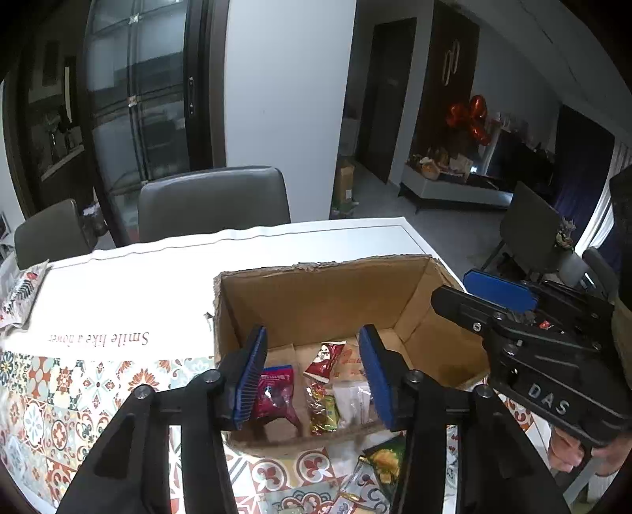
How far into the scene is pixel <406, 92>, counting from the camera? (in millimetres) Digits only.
1897
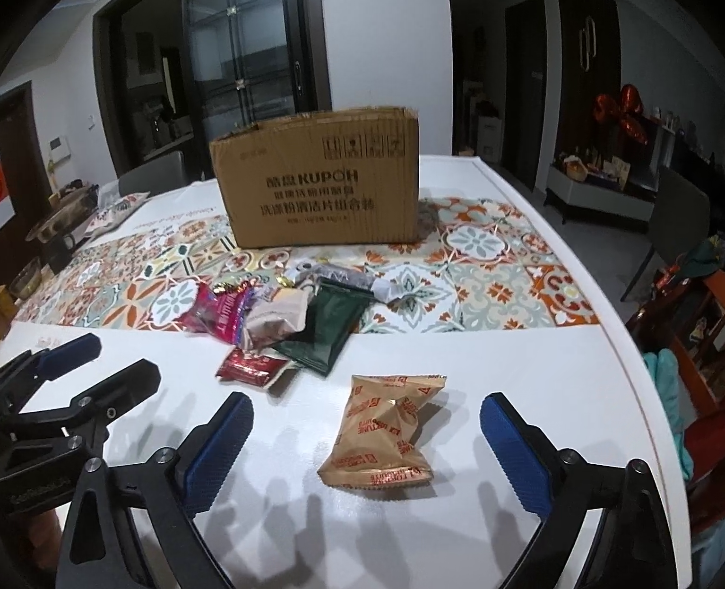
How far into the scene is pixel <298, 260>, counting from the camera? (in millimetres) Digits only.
336
